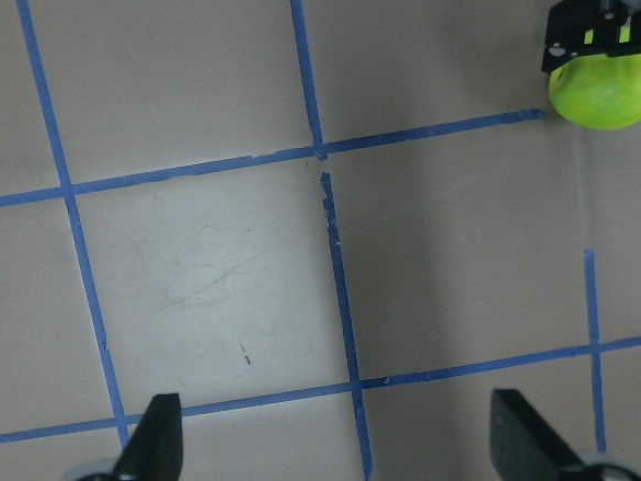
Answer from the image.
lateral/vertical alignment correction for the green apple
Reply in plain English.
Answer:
Correction is 226mm to the right and 133mm up.
